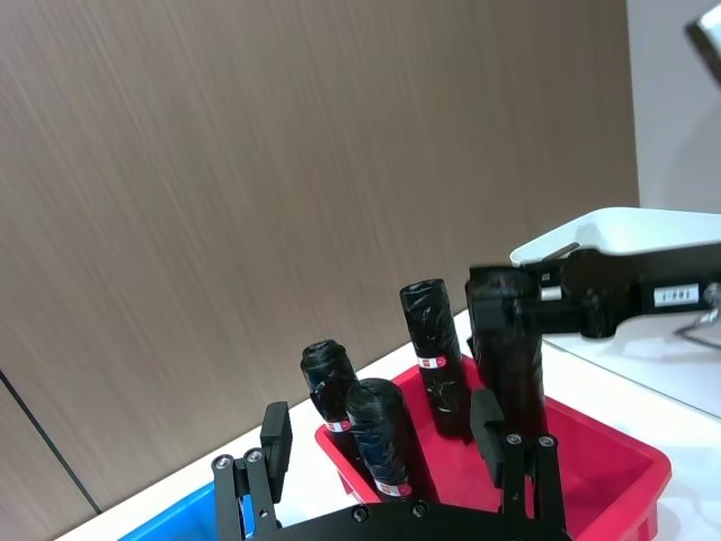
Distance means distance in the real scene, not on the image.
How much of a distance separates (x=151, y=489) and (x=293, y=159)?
441mm

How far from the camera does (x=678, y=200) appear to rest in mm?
797

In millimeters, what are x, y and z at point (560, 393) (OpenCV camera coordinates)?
(219, 143, 488)

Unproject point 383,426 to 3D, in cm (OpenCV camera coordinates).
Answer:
(1.4, 10.8, 29.6)

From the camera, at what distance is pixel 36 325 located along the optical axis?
0.462 meters

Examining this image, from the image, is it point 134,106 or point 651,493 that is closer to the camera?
point 651,493

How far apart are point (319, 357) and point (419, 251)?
1.024 feet

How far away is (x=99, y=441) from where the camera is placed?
20.01 inches

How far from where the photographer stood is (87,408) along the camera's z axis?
1.630 ft

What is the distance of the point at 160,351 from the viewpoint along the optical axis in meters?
0.521

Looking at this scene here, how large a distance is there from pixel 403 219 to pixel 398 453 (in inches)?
15.16

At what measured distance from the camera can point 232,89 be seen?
50.5 centimetres

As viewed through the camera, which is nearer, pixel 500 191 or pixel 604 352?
pixel 604 352

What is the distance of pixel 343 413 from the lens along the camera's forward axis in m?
0.391

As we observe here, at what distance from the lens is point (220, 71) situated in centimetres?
49.5

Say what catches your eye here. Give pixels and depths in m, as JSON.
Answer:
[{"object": "white box", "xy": [632, 232], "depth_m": 0.601}]

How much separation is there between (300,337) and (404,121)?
32.7 centimetres

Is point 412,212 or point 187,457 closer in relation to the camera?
point 187,457
